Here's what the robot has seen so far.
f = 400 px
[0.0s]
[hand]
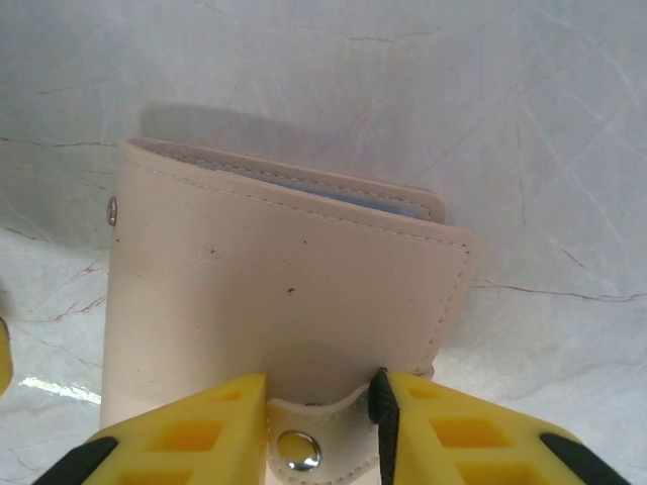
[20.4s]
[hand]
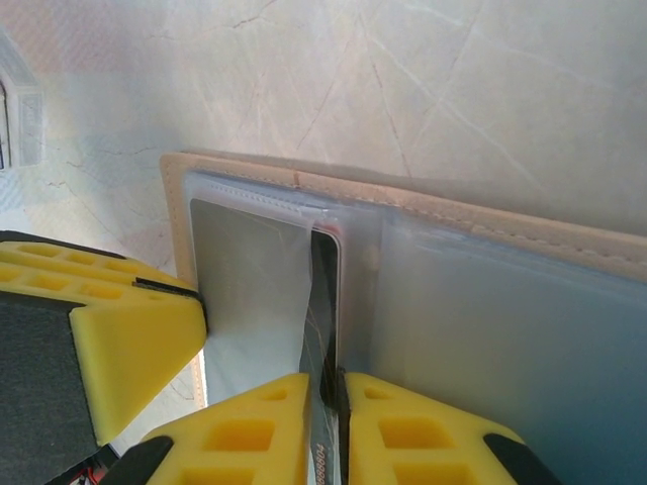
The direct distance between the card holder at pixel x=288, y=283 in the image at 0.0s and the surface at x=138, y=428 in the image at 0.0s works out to 0.036 meters.
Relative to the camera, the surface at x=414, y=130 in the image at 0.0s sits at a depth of 0.087 meters.
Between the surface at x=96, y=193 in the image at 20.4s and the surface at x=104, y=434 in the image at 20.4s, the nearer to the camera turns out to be the surface at x=104, y=434 in the image at 20.4s.
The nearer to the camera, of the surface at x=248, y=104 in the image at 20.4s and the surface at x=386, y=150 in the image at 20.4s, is the surface at x=386, y=150 in the image at 20.4s.
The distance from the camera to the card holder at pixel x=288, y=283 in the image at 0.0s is 0.081 meters.
